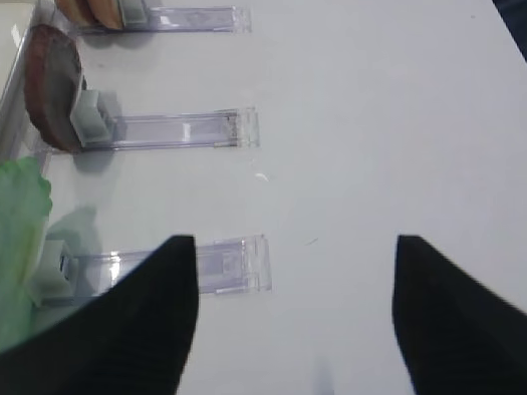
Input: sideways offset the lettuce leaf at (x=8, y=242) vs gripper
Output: left 6.0in
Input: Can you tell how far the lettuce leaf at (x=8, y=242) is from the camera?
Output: about 10.4in
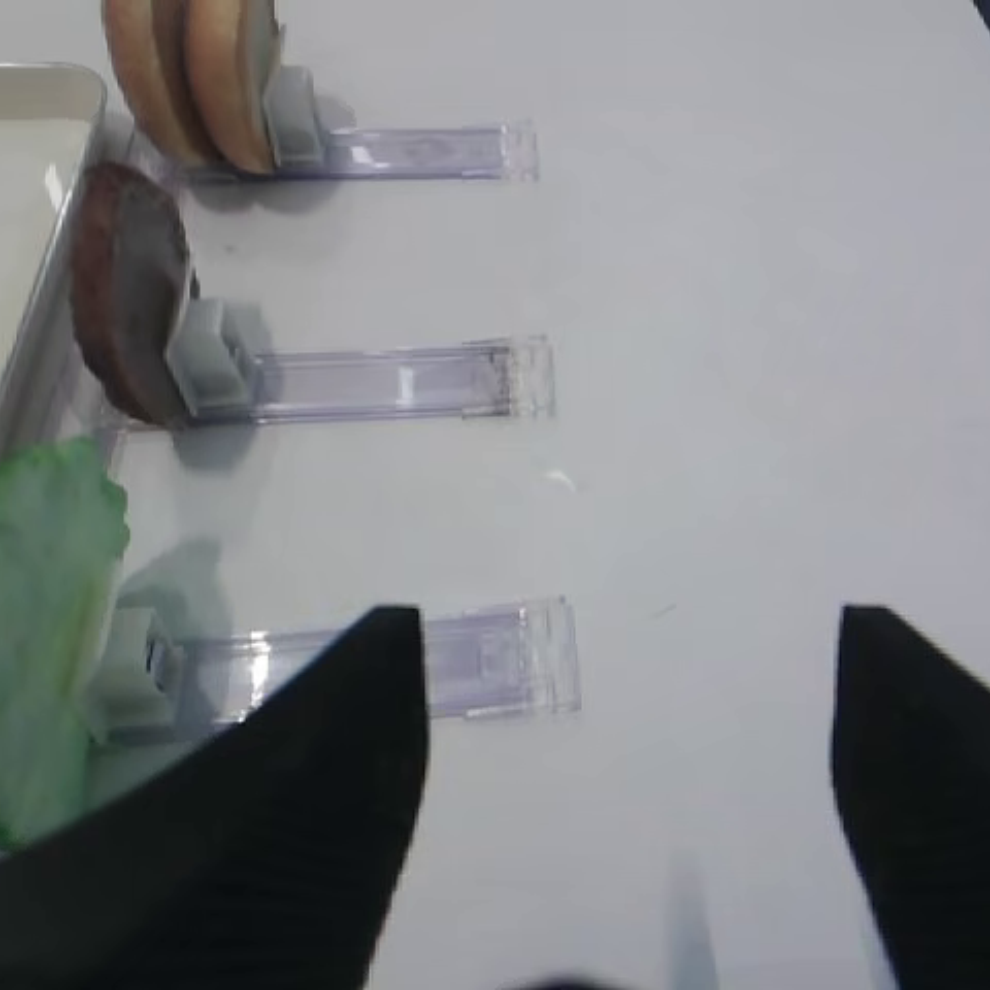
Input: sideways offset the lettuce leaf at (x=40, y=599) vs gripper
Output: left 6.0in
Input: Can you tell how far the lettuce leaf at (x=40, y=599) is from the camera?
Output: about 10.4in
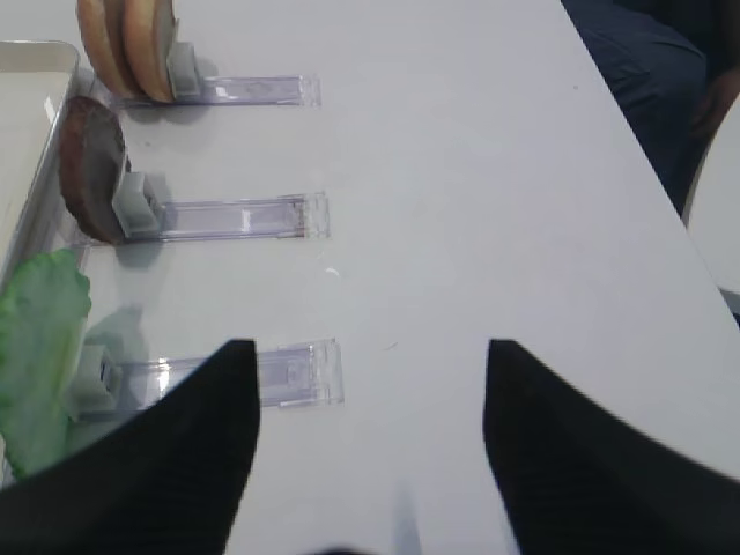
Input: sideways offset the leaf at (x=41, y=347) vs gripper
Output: left 6.0in
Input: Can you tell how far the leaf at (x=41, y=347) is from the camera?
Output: about 10.4in
